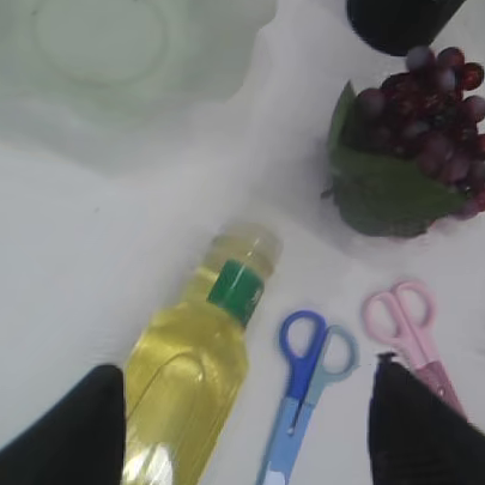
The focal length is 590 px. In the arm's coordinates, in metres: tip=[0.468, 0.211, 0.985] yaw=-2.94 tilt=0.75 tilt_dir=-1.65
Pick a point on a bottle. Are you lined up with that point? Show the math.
Bottle: pixel (183, 401)
Spot straight below the gripper: (152, 438)
Offset right in the picture ≈ 0.015 m
Offset up in the picture ≈ 0.017 m
Picture right, in the arm's axes = (cos(yaw), sin(yaw)) = (cos(-2.94), sin(-2.94)) = (-0.980, -0.200)
Picture up, in the arm's axes = (-sin(yaw), cos(yaw)) = (0.200, -0.980)
Move = offset right * picture right + offset up * picture up = 0.015 * (-0.980, -0.200) + 0.017 * (0.200, -0.980) = (-0.011, -0.020) m
Goal = tip + move = (0.468, 0.211) + (-0.011, -0.020) = (0.457, 0.191) m
Distance to move = sqrt((-0.011)^2 + (-0.020)^2) = 0.023 m
Lined up (within 0.02 m)? 0.023 >= 0.02, so no
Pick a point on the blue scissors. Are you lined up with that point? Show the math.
Blue scissors: pixel (297, 401)
Spot straight below the gripper: (152, 438)
Offset right in the picture ≈ 0.090 m
Offset up in the picture ≈ 0.025 m
Picture right, in the arm's axes = (cos(yaw), sin(yaw)) = (cos(-2.94), sin(-2.94)) = (-0.980, -0.200)
Picture up, in the arm's axes = (-sin(yaw), cos(yaw)) = (0.200, -0.980)
Move = offset right * picture right + offset up * picture up = 0.090 * (-0.980, -0.200) + 0.025 * (0.200, -0.980) = (-0.083, -0.042) m
Goal = tip + move = (0.468, 0.211) + (-0.083, -0.042) = (0.385, 0.169) m
Distance to move = sqrt((-0.083)^2 + (-0.042)^2) = 0.093 m
Lined up (within 0.02 m)? 0.093 >= 0.02, so no
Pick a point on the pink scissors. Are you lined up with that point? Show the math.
Pink scissors: pixel (411, 334)
Spot straight below the gripper: (152, 438)
Offset right in the picture ≈ 0.168 m
Offset up in the picture ≈ 0.069 m
Picture right, in the arm's axes = (cos(yaw), sin(yaw)) = (cos(-2.94), sin(-2.94)) = (-0.980, -0.200)
Picture up, in the arm's axes = (-sin(yaw), cos(yaw)) = (0.200, -0.980)
Move = offset right * picture right + offset up * picture up = 0.168 * (-0.980, -0.200) + 0.069 * (0.200, -0.980) = (-0.151, -0.101) m
Goal = tip + move = (0.468, 0.211) + (-0.151, -0.101) = (0.317, 0.110) m
Distance to move = sqrt((-0.151)^2 + (-0.101)^2) = 0.182 m
Lined up (within 0.02 m)? 0.182 >= 0.02, so no
